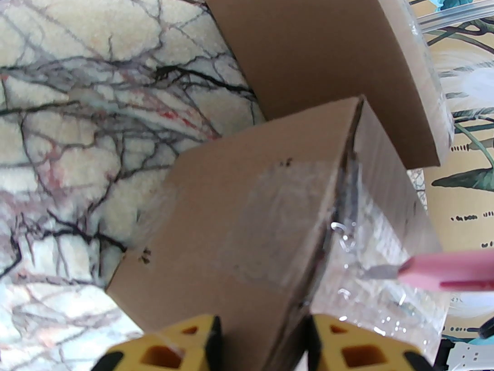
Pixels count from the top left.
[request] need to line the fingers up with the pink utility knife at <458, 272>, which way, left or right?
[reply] right
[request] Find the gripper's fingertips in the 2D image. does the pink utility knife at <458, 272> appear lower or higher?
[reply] higher
